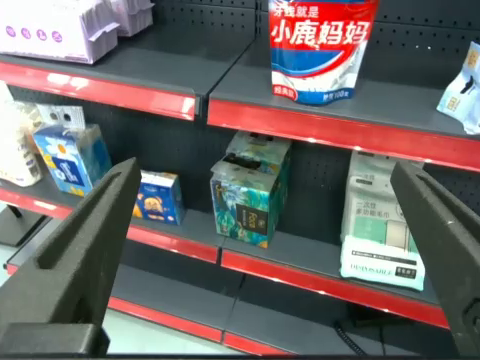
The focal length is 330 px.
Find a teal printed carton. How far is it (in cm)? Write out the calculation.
Pixel: (74, 151)
Edges: (49, 167), (104, 144)
Size in the image = sqrt((104 - 49)**2 + (167 - 144)**2) = 60 px
Real size ~ 14.3 cm
Distance = focal length * real size / size in the image = 330 * 14.3 / 60 = 78.7 cm
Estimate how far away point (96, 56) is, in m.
0.57
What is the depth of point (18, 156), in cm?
82.4
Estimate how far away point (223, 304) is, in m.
1.00
